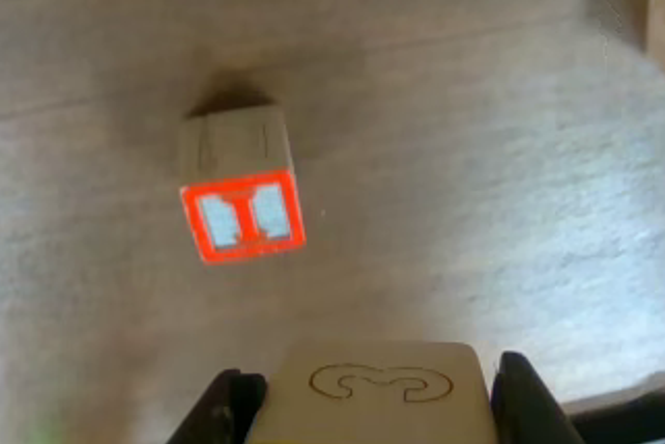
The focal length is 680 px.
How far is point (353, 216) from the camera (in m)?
0.236
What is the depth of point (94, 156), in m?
0.201
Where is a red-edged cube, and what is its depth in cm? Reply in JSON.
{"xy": [239, 179], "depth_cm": 17.7}
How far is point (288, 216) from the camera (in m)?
0.189
